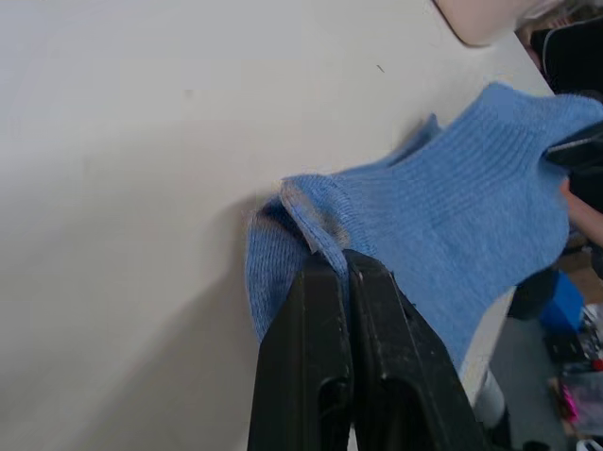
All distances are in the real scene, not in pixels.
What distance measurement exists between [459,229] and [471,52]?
327 millimetres

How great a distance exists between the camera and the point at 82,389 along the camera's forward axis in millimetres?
78

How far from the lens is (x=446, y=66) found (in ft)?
1.067

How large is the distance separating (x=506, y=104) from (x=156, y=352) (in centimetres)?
18.5

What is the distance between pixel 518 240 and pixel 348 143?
90 millimetres

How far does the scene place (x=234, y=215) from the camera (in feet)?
0.381

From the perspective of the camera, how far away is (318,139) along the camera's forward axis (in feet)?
0.524

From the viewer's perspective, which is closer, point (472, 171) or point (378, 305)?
point (378, 305)

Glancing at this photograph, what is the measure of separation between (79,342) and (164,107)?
0.243ft

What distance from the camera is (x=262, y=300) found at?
0.346 feet

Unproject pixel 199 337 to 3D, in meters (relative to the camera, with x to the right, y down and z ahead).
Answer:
(-0.026, 0.029, 0.096)

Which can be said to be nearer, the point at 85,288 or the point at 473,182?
the point at 85,288

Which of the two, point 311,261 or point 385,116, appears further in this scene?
point 385,116

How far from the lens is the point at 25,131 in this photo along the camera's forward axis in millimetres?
89

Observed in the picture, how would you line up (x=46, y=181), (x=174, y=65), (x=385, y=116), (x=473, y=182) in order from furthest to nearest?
(x=385, y=116) → (x=473, y=182) → (x=174, y=65) → (x=46, y=181)

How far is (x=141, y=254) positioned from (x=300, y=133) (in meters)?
0.085

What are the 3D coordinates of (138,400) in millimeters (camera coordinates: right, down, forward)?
(-37, 40, 83)

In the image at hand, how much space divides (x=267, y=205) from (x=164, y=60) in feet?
0.205

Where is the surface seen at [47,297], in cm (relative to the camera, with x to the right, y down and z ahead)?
(-5.5, 1.6, 8.0)

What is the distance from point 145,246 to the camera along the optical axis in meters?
0.097

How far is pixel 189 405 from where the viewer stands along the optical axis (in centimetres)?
8.9

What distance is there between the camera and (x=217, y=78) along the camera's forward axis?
0.138 m

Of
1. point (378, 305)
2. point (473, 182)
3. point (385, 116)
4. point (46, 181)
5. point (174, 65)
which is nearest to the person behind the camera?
point (378, 305)
